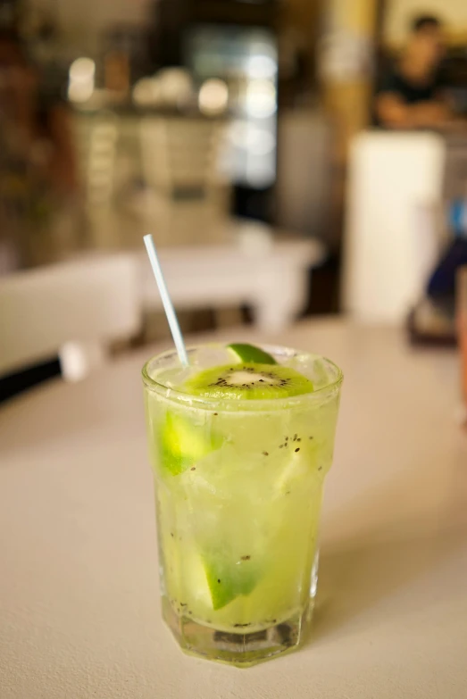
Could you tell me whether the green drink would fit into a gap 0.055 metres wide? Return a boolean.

False

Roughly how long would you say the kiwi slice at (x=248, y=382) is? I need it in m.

0.054

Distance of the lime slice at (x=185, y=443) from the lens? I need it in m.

0.448

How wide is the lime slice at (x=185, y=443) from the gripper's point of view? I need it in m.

0.025

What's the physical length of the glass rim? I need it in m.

0.080

